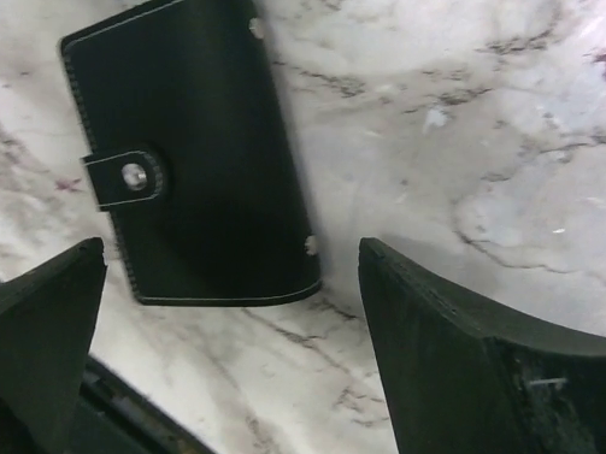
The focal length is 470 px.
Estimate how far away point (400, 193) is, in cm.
15.2
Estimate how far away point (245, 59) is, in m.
0.145
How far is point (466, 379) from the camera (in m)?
0.076
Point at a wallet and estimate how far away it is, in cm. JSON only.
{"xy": [192, 172], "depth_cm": 15.6}
